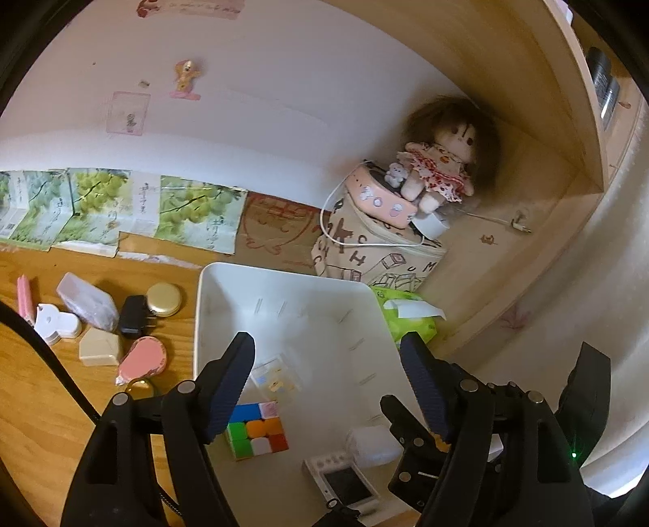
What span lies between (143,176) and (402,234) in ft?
1.442

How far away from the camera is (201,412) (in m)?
0.065

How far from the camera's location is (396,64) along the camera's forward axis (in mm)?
276

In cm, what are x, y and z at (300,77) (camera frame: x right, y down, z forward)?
(-3.4, -27.5, 27.4)

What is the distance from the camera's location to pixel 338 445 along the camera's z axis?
0.259 m

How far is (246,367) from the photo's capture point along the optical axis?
0.099 meters

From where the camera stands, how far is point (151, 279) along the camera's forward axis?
305 mm

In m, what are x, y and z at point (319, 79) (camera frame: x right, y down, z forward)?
(-0.008, -0.276, 0.283)

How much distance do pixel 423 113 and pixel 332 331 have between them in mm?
387

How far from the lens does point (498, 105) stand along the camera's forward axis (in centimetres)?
25.9

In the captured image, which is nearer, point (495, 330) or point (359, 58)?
point (359, 58)

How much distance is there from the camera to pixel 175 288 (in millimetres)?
300

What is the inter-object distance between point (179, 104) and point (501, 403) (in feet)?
1.429

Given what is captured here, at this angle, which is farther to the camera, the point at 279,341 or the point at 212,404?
the point at 279,341

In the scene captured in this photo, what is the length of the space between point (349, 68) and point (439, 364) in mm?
384

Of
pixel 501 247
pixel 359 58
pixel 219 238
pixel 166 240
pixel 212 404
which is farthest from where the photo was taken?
pixel 219 238

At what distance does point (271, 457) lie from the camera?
0.711 ft

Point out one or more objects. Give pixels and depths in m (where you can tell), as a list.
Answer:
- grape-print cartons [195, 213]: 0.389 m
- white bin [284, 280]: 0.319 m
- colour cube [256, 430]: 0.191 m
- clear plastic cup [276, 377]
